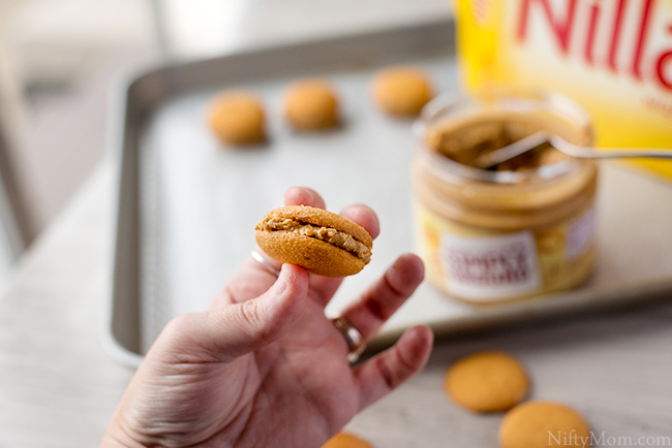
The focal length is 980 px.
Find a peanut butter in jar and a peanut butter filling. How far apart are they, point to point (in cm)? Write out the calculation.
Peanut butter in jar: pixel (502, 199), depth: about 43.1 cm
Peanut butter filling: pixel (318, 234), depth: about 32.4 cm
Gap across the image: about 8.1 cm
Depth gap = 43.1 - 32.4 = 10.7 cm
Straight-line distance = sqrt(gap across the image^2 + depth gap^2) = sqrt(8.1^2 + 10.7^2) = 13.4 cm
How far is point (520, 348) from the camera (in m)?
0.460
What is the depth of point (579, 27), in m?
0.510
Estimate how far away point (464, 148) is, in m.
0.465
